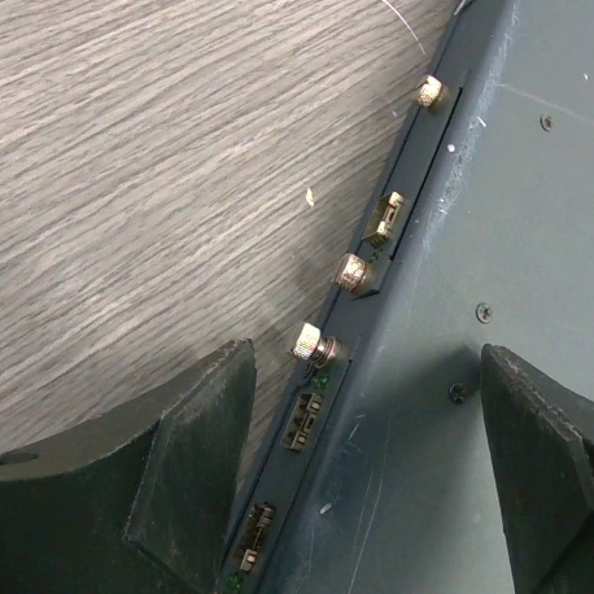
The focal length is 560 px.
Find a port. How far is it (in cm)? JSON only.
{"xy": [308, 406], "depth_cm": 14.7}
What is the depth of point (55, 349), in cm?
14.5
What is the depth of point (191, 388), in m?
0.105
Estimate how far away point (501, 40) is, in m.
0.175
